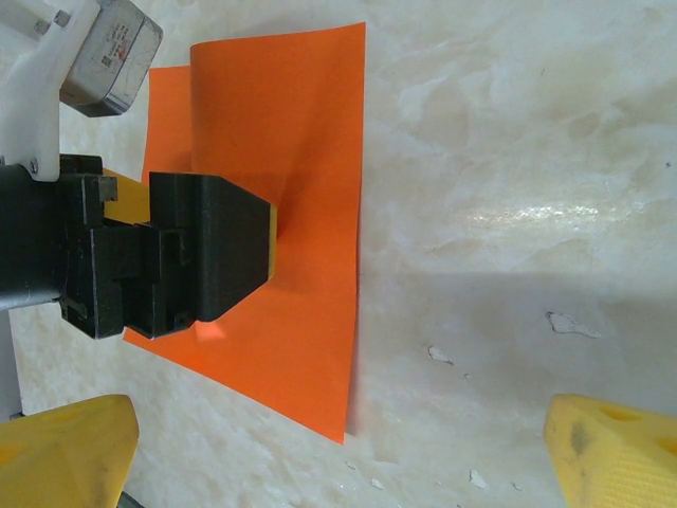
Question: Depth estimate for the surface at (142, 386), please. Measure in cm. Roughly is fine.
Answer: 34

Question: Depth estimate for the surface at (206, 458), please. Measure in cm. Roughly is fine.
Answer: 30

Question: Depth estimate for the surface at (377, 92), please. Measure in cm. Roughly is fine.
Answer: 18

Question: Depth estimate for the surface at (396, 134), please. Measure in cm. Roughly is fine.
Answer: 18

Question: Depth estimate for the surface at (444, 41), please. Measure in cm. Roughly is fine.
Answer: 16

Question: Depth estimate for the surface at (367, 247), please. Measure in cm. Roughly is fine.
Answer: 19

